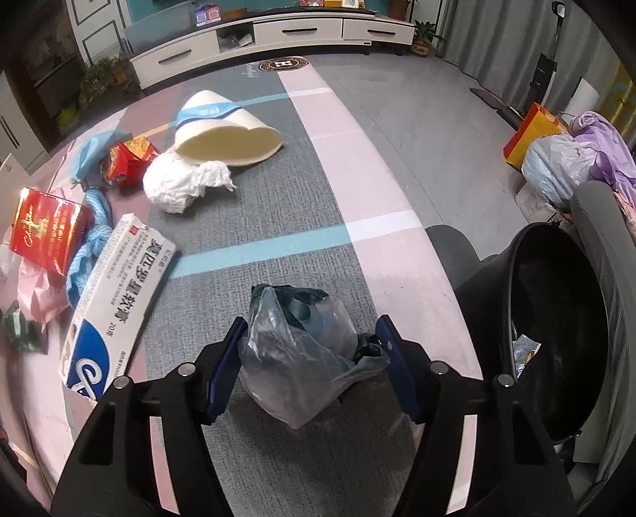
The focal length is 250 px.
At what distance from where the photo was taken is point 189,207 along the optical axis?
0.174m

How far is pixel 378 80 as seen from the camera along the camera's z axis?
111.1 centimetres

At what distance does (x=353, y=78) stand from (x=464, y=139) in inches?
27.67

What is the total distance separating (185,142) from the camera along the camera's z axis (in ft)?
0.444

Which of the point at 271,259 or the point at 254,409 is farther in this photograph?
the point at 271,259

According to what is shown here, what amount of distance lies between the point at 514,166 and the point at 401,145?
2.055 feet

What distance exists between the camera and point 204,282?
14.7 cm

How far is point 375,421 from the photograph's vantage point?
112mm

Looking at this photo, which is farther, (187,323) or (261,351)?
(187,323)

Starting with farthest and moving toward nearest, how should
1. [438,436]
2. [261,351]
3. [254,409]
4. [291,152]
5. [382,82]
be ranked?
[382,82], [291,152], [254,409], [261,351], [438,436]

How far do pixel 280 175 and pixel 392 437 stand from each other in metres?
0.199

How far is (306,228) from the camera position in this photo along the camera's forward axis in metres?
0.165

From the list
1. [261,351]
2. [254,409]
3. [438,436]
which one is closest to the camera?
[438,436]

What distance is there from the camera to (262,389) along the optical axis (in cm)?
9.2

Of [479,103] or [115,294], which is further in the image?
[479,103]

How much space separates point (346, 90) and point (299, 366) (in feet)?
4.282

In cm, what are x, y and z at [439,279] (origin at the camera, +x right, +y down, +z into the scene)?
(8.4, 1.4, 14.9)

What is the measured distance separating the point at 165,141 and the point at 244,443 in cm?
29.4

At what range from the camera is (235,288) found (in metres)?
0.147

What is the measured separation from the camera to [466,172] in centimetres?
77.5

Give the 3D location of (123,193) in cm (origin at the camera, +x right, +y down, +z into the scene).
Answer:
(-19.4, -6.6, 18.5)

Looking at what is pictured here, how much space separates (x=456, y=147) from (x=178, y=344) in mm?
1129

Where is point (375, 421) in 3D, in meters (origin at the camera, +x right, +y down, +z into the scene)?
(0.034, 0.091, 0.112)
